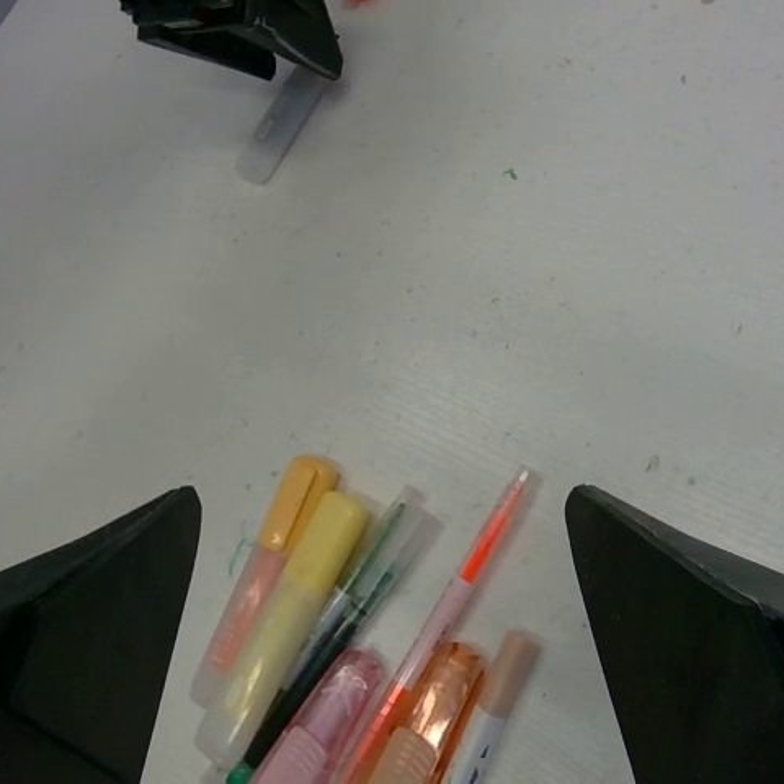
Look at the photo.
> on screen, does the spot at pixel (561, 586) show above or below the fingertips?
Below.
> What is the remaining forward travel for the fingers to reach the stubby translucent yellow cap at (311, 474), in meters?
0.076 meters.
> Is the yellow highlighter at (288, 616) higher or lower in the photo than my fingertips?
Lower.
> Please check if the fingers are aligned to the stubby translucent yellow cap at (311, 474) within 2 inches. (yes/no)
No.
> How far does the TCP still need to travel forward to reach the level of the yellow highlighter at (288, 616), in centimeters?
2.0 centimeters.
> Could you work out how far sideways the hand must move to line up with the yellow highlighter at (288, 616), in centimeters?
Left by 4.0 centimeters.
